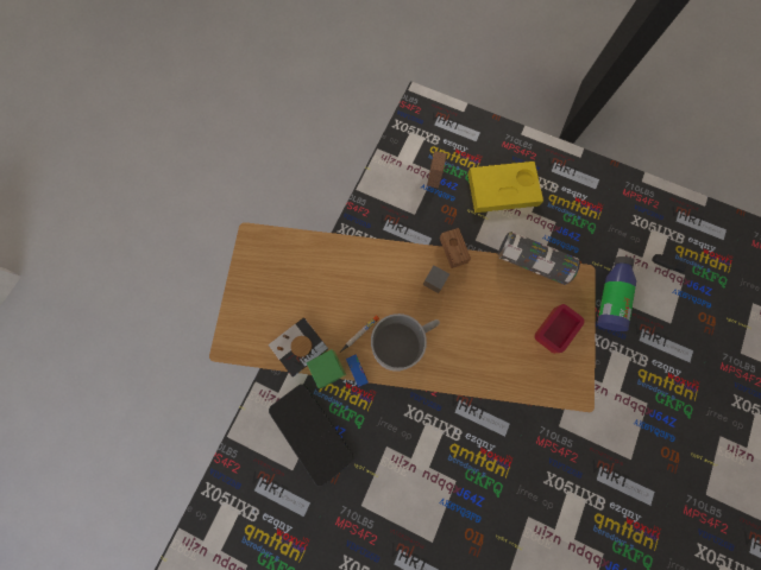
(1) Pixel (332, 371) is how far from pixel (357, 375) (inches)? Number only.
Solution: 2.2
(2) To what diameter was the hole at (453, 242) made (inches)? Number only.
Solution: 0.7
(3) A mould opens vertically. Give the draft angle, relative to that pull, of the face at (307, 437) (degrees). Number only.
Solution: 90
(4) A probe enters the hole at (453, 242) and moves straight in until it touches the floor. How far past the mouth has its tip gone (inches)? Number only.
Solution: 0.3
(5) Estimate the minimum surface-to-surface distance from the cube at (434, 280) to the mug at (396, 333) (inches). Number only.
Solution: 2.4
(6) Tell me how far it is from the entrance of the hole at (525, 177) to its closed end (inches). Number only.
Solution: 0.4
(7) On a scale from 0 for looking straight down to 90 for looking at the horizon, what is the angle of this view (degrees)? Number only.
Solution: 14
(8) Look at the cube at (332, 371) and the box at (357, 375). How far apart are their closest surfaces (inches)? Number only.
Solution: 0.4
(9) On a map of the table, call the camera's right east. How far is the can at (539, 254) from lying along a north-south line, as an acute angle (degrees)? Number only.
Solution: 65
